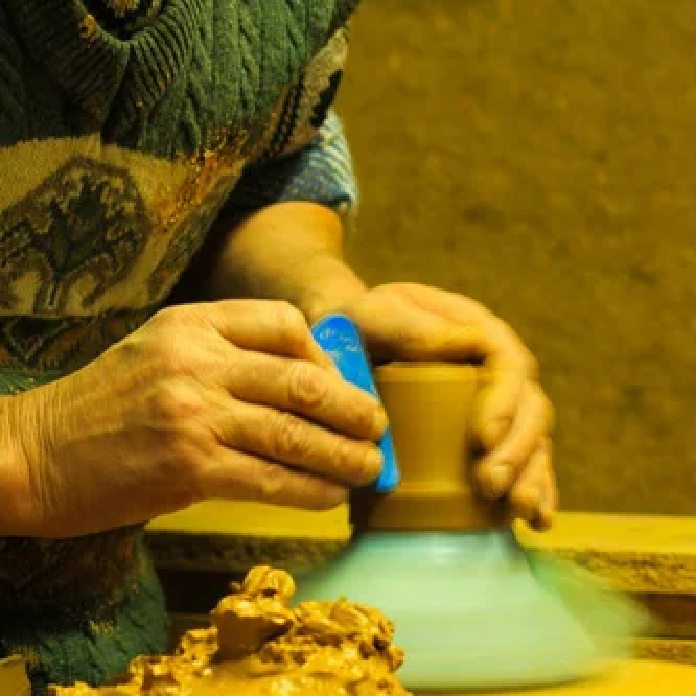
Please estimate how far point x=607, y=577 lies from the blue plastic tool at pixel x=360, y=377. Measure in inches.
=> 10.4 in
Quick one: depth of the wet clay vessel (inches)?
=> 38.6 in
How far does the blue plastic tool lie from the point of view of this shot (inches)?
=> 38.6 in
Depth to point x=607, y=577, please. Measure in inches.
=> 46.9 in
